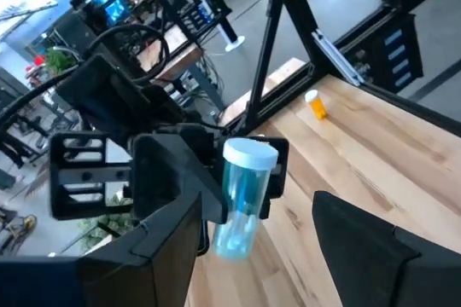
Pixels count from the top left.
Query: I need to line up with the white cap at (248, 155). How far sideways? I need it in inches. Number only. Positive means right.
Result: -0.2
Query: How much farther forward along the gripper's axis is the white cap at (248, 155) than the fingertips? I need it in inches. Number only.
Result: 0.8
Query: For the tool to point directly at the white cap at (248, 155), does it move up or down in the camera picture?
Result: up
